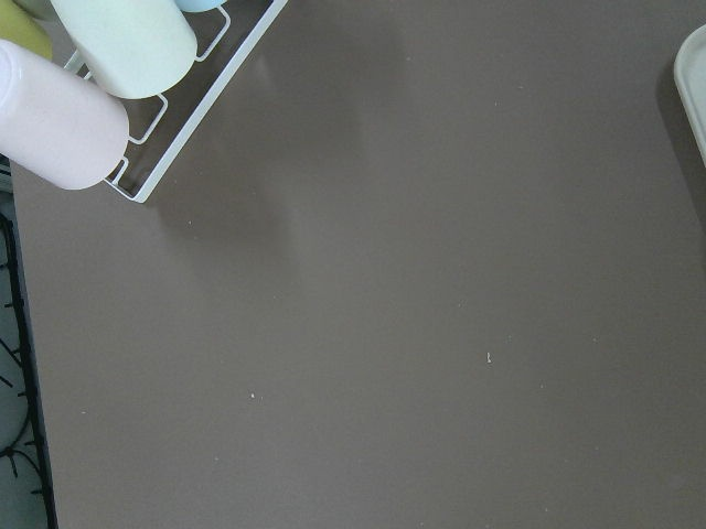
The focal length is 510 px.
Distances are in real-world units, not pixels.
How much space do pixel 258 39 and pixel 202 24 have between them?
5.3 cm

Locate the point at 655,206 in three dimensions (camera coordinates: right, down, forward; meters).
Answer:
(0.220, -0.044, 0.372)

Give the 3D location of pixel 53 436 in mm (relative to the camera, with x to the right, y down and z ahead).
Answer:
(-258, 146, 440)

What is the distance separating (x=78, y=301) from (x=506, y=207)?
1.202 feet

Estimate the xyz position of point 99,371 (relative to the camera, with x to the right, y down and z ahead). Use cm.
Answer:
(-21.6, 8.9, 43.7)

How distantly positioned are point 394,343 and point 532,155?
17.7 cm

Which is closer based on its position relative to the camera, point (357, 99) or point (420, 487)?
point (420, 487)

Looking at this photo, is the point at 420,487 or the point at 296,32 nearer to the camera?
the point at 420,487

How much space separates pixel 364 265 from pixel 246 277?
0.098 m

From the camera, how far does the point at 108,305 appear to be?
17.30 inches

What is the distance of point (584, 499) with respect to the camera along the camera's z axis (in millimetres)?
367

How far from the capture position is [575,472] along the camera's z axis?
1.211 feet

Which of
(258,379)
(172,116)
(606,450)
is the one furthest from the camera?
(172,116)

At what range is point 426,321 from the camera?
394mm

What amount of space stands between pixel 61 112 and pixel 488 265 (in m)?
0.301

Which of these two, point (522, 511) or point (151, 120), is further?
point (151, 120)

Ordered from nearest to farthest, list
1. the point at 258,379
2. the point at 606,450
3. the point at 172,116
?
the point at 606,450
the point at 258,379
the point at 172,116

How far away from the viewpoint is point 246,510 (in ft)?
1.337

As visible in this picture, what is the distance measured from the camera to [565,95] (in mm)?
388

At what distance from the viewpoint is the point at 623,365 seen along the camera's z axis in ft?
1.209

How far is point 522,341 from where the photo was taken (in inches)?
15.01

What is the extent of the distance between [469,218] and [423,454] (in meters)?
0.183

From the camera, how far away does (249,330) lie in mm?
417
